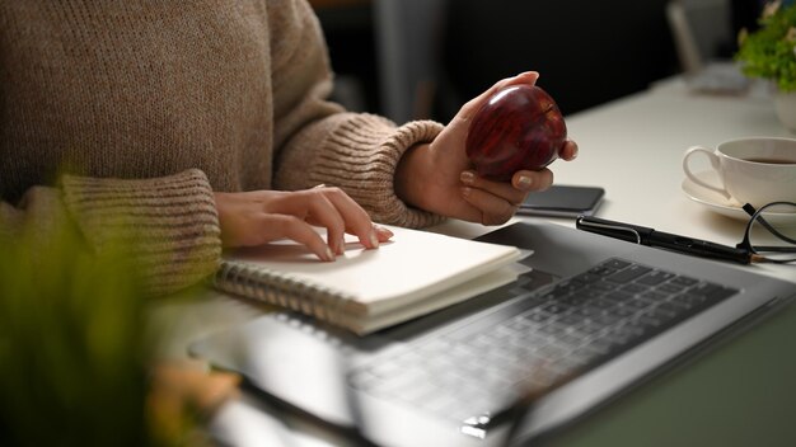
Query: Can you estimate how long the spiral notebook at x=369, y=277 is in cm? Round it. Leave out the unit.
Result: 20
Query: Before I do anything, I need to know how wide the red apple at x=515, y=132 is. (Unit: cm) Round it. Leave out the unit.
Result: 8
Query: Would you mind estimating how wide the black pen at x=663, y=240 is in cm? Round it. Leave out the unit.
Result: 1
